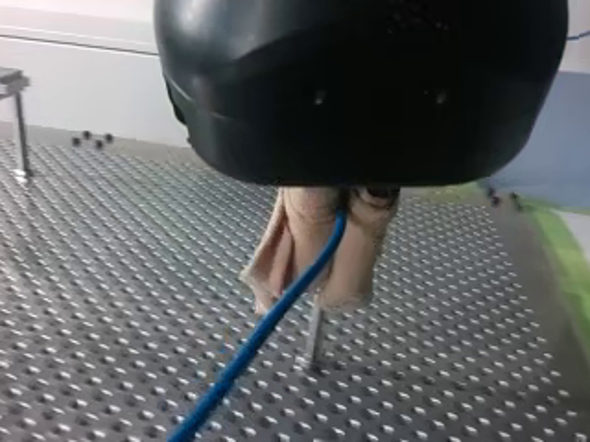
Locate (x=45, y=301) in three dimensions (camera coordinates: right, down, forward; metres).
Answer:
(-0.185, 0.059, 0.415)

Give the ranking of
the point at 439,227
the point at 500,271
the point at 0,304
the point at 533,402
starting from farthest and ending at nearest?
the point at 439,227 → the point at 500,271 → the point at 0,304 → the point at 533,402

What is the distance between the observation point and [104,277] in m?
0.450

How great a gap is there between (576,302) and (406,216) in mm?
193

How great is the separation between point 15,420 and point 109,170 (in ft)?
1.249

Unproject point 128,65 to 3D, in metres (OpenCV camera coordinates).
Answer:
(-0.339, -0.317, 1.155)

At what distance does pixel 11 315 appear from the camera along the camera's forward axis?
0.394m

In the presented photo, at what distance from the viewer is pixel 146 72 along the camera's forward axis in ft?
3.805

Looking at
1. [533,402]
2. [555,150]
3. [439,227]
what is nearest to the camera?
[533,402]

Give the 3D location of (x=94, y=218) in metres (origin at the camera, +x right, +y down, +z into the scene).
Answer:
(-0.192, -0.003, 0.539)

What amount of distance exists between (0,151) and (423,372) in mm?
544

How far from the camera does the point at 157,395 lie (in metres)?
0.346

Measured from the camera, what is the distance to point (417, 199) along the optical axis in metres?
0.666

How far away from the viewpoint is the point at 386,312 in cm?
44.6

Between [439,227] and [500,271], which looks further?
[439,227]

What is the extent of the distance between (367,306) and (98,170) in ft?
1.198

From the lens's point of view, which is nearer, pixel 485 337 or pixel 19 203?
pixel 485 337

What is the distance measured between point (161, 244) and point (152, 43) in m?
0.779

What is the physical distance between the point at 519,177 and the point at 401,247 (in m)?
0.293

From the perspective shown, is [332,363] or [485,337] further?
[485,337]

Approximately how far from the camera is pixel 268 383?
14.11 inches

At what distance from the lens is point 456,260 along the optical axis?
54.1cm

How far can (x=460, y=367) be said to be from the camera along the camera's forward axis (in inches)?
15.57
